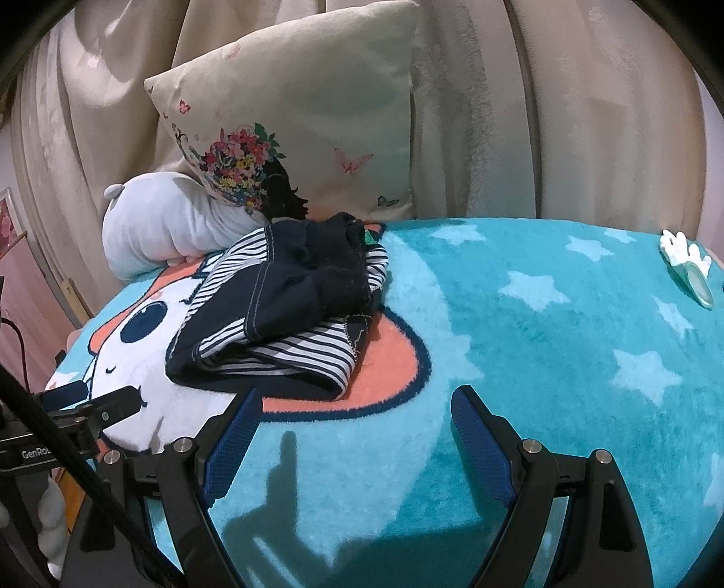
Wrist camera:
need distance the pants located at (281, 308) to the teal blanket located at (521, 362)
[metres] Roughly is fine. About 0.15 m.
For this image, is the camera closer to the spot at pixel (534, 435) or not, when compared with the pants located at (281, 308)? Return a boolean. True
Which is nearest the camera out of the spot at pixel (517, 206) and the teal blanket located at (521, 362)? The teal blanket located at (521, 362) is the nearer one.
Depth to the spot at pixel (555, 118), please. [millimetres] Roughly 204 mm from the viewpoint.
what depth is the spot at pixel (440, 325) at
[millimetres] About 188 mm from the camera.
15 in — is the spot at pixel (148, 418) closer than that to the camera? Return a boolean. True
